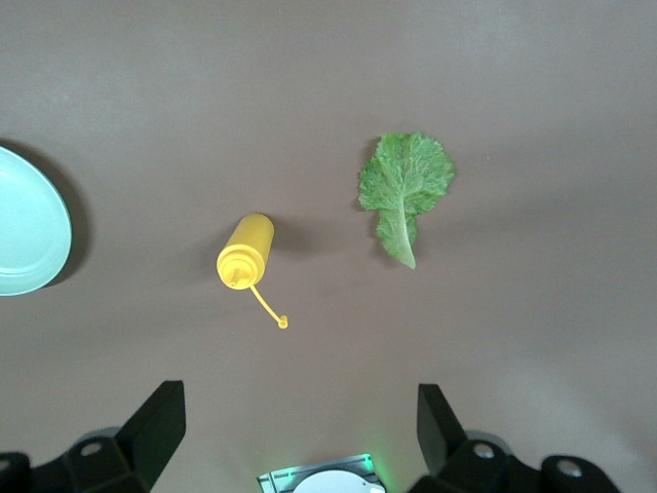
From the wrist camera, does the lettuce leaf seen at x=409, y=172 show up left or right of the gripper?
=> Right, as far as I can tell.
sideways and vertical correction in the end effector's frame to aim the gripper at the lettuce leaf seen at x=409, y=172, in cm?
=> It's 11.1cm right and 11.5cm up in the gripper's frame.
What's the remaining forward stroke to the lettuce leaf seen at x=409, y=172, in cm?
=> 34.6cm or so.
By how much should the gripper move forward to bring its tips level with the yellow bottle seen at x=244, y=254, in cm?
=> About 22.9cm along the axis.
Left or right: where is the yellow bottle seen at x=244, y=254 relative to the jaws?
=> Left, that's it.
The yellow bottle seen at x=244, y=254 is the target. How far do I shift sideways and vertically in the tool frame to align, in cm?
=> You'd move 7.1cm left and 2.8cm up.
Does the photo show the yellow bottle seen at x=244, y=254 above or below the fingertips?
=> In the photo, the yellow bottle seen at x=244, y=254 is above the fingertips.
